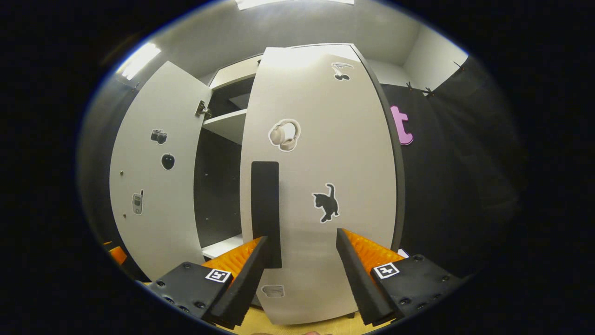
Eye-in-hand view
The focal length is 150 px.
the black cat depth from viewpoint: 21.5 centimeters
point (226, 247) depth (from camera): 40.7 centimeters
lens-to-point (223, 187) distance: 51.5 centimeters
